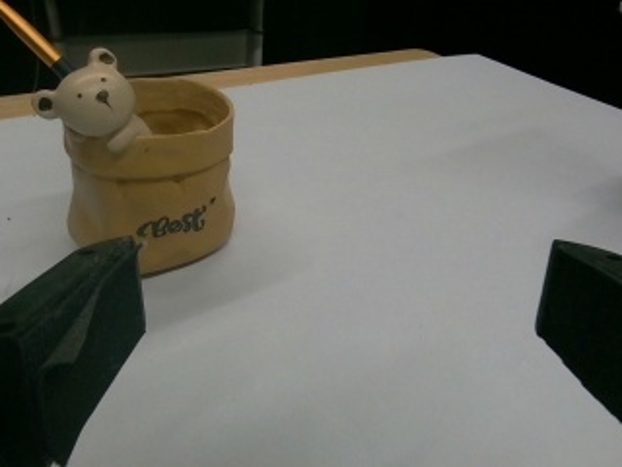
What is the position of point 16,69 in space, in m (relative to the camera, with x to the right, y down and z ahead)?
(-1.052, -0.587, 1.455)

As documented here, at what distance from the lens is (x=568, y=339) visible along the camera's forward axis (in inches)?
3.30

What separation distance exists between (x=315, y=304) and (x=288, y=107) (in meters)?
0.245

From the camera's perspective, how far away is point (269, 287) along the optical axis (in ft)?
0.715

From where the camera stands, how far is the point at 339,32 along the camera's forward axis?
1971 mm

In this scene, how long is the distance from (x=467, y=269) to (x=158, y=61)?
1.671m

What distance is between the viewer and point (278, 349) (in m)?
0.190

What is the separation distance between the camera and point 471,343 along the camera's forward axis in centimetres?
20.8

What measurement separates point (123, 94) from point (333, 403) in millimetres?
147

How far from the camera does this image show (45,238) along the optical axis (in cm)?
22.3

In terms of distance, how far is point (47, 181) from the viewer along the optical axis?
262 millimetres

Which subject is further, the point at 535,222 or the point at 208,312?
the point at 535,222

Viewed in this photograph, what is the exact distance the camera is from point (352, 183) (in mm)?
309

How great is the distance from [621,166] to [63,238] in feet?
1.492

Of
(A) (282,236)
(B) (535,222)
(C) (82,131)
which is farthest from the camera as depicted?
(B) (535,222)

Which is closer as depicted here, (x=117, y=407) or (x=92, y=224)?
(x=117, y=407)

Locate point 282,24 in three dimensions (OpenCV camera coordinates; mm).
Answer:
(-122, -896, 1794)
